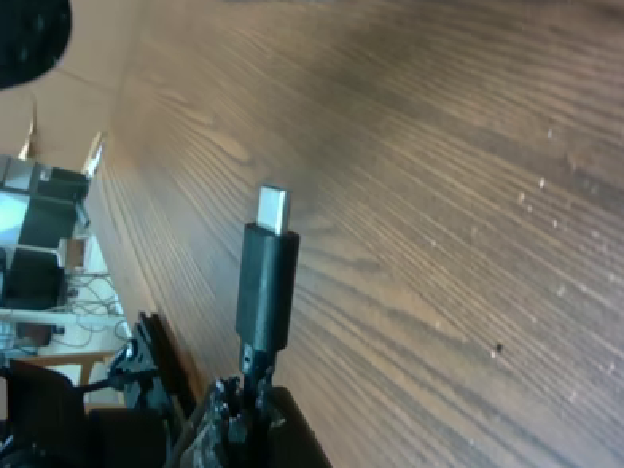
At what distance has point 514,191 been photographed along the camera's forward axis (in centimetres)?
25.1

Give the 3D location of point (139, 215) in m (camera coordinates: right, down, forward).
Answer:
(-0.221, -0.023, 0.642)

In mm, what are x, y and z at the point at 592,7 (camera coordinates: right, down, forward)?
(124, -101, 237)

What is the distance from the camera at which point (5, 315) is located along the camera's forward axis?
3.23 metres

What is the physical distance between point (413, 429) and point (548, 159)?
0.15m

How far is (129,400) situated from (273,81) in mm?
324

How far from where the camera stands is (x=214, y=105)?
52.4cm

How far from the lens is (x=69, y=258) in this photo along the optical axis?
417.5 centimetres

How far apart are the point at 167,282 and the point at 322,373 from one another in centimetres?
26.8

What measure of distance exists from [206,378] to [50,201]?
15.817ft

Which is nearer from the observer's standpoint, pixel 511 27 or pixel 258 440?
pixel 258 440

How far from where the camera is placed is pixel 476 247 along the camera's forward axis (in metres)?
0.26

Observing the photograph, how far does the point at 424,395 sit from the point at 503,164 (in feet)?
0.40

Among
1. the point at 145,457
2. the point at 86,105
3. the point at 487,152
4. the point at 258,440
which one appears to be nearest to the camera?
the point at 258,440

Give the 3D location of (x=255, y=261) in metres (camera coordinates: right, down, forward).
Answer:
(-0.010, 0.005, 0.092)

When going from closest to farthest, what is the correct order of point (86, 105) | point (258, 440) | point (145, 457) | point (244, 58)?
1. point (258, 440)
2. point (145, 457)
3. point (244, 58)
4. point (86, 105)

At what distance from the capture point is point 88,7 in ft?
2.50

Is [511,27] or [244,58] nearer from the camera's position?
[511,27]

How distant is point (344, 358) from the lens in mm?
317

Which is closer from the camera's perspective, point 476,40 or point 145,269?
point 476,40

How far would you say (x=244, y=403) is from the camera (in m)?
0.08

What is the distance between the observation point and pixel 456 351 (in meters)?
0.26

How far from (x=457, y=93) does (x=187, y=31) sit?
44.5 cm
